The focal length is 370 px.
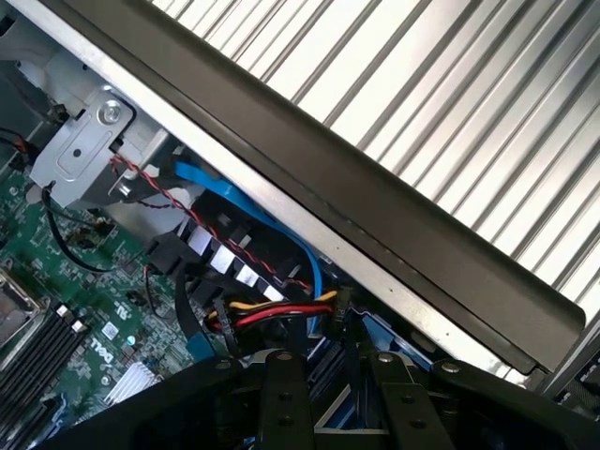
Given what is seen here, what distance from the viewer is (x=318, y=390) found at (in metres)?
0.17

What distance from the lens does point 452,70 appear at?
13.62 inches

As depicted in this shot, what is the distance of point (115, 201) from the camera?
0.29 metres

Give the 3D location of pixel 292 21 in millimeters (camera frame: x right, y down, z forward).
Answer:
(-8, -211, 372)

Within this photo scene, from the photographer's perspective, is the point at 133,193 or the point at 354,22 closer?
the point at 133,193

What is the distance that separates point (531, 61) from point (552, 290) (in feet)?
0.92

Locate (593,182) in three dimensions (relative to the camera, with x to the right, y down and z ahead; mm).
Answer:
(254, -40, 315)

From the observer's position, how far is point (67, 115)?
268 millimetres

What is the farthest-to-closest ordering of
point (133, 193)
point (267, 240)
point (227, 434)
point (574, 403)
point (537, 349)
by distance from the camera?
point (574, 403)
point (267, 240)
point (133, 193)
point (537, 349)
point (227, 434)

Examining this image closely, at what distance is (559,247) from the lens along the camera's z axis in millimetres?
311

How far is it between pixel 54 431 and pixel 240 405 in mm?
320

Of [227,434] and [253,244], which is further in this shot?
[253,244]

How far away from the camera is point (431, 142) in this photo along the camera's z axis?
339mm

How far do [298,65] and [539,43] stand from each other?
0.741 ft

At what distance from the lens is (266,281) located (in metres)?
0.23

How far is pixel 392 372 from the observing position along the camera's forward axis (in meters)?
0.10

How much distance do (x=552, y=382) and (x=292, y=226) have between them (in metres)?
0.27

